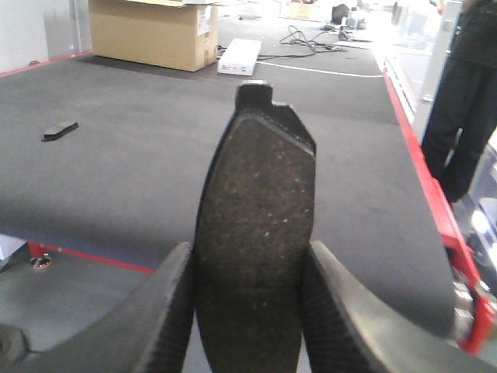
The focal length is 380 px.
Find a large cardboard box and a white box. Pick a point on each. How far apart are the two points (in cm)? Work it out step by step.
Large cardboard box: pixel (161, 33), depth: about 148.5 cm
White box: pixel (238, 58), depth: about 160.1 cm
Gap in the image plane: about 30.3 cm
Depth gap = 160.1 - 148.5 = 11.6 cm
Straight-line distance = sqrt(gap in the image plane^2 + depth gap^2) = sqrt(30.3^2 + 11.6^2) = 32.4 cm
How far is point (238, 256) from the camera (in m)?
0.12
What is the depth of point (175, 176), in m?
0.76
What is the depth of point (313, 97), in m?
1.35
